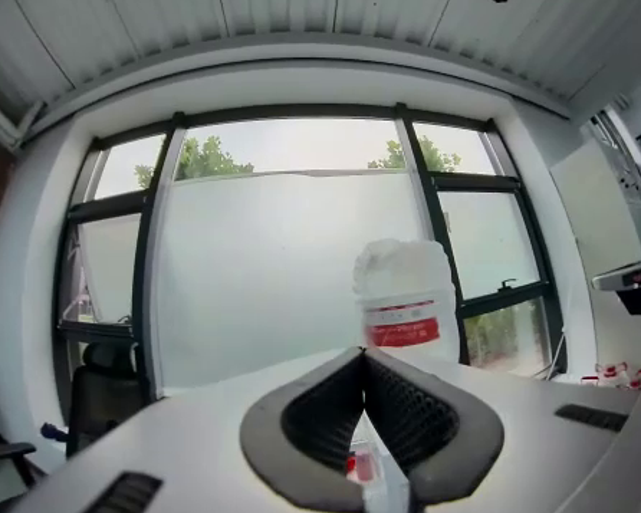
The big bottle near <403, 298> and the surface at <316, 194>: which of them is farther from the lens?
surface at <316, 194>
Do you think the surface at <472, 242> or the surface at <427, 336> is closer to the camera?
surface at <427, 336>
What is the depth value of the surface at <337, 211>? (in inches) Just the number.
48.4
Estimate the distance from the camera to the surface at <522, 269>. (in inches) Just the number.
43.2
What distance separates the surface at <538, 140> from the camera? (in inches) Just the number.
40.3
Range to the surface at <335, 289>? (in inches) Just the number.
44.5
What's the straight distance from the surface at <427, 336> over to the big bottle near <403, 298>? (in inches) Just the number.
4.4
